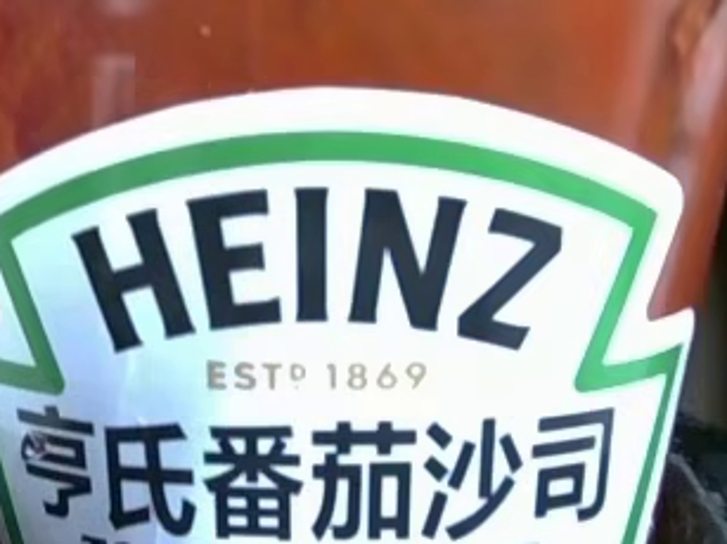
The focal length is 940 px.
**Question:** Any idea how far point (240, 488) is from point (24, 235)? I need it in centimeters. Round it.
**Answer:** approx. 2 cm

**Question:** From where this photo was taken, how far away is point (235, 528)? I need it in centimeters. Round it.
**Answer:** approx. 6 cm

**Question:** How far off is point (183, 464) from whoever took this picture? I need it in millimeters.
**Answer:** approx. 63 mm

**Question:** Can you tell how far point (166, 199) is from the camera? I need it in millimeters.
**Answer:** approx. 59 mm

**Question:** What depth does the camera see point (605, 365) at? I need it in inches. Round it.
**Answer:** approx. 3 in

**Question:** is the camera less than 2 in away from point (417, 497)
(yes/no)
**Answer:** no

